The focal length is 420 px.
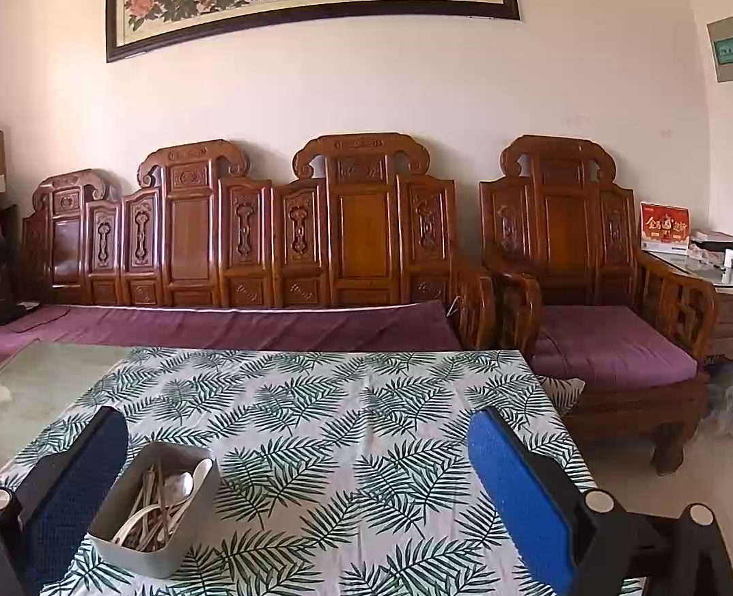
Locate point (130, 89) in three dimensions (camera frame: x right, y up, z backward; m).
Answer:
(-1.022, 0.948, -1.500)

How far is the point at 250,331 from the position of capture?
1373 millimetres

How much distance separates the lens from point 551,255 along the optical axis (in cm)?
152.9

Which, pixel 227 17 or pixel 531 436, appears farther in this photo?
pixel 227 17

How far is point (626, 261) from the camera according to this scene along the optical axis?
1498mm

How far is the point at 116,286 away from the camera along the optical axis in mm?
1634

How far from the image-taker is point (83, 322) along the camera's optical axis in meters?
1.427

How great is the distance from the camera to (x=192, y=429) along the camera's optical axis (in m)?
0.671

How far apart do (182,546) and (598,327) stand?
1.351 m

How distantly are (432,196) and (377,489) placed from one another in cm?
120.3

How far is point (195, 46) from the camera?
4.743ft

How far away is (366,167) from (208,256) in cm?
72.0

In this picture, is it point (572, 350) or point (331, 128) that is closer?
point (572, 350)

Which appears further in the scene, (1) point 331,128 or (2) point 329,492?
(1) point 331,128

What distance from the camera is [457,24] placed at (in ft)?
4.565

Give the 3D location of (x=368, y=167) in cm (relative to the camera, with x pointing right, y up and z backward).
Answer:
(1.7, 49.2, -154.2)

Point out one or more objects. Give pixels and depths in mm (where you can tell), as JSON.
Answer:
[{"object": "utensils", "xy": [164, 500], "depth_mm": 485}, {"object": "tin", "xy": [156, 544]}]

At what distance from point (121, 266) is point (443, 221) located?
4.512ft
